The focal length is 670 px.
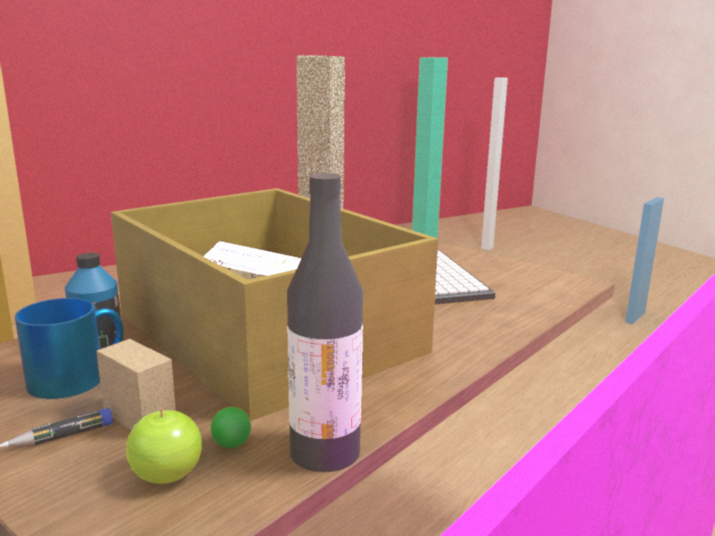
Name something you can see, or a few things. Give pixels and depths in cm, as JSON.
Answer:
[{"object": "bottle", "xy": [324, 340], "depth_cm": 63.8}, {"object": "mug", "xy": [61, 347], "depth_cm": 79.9}, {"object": "box", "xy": [135, 381], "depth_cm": 72.1}, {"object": "marker", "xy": [63, 429], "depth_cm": 72.9}]

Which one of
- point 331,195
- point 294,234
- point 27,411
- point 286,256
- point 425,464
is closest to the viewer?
point 331,195

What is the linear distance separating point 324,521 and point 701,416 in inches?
42.14

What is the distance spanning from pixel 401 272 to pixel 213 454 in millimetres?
329

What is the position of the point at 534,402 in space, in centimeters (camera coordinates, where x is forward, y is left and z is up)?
(225.3, -59.7, -45.5)

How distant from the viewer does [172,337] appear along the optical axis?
91.4cm

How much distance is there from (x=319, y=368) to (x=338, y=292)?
7.9cm

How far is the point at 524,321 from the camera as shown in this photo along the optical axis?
42.15 inches

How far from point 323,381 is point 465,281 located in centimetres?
59.2

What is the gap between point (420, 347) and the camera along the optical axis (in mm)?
938

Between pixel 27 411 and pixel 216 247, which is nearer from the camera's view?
pixel 27 411

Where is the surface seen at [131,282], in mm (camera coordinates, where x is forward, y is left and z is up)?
(1001, 339, -22)

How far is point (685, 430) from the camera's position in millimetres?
796

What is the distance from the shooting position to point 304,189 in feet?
7.144

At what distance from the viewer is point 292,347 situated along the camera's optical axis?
0.658 metres

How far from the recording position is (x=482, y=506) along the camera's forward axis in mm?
402

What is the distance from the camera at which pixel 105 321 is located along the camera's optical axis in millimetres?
913

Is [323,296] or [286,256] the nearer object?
[323,296]
